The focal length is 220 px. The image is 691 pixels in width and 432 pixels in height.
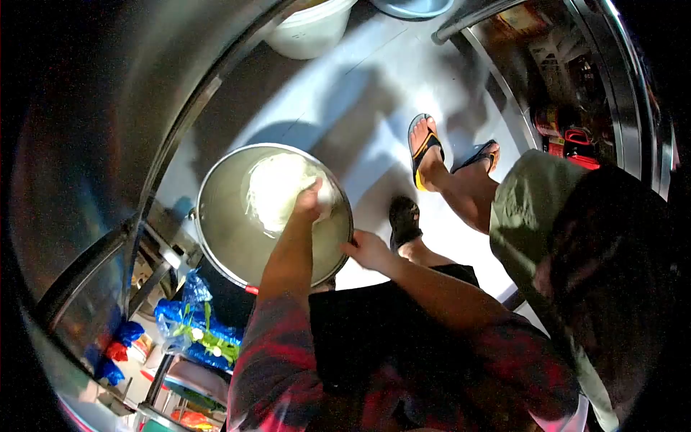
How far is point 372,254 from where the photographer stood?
16.12 inches

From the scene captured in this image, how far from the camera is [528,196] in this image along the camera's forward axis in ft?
0.727

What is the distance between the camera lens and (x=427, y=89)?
0.618 m

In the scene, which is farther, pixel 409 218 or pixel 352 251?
pixel 409 218

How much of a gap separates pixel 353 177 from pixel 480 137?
0.519m

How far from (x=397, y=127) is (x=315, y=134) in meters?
0.264

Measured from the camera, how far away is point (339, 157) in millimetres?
699

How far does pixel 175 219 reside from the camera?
2.386ft

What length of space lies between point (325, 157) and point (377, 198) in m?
0.222

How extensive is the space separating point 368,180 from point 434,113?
13.11 inches

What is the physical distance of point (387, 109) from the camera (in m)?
0.641

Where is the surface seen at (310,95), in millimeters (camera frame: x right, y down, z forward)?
(-119, -388, 605)

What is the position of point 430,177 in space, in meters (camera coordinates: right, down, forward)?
(0.257, -0.133, 0.649)

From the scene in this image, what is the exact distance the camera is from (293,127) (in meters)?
0.643

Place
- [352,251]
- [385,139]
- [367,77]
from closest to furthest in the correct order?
[352,251] → [367,77] → [385,139]

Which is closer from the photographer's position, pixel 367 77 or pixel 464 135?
pixel 367 77

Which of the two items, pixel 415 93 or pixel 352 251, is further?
pixel 415 93

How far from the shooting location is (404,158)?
27.98 inches

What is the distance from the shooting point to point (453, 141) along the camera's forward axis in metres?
0.705

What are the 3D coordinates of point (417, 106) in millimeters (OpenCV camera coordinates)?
(230, -377, 643)

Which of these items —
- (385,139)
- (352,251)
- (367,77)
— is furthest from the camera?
(385,139)

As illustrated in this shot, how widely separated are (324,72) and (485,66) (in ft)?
2.037

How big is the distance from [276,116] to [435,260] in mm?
670
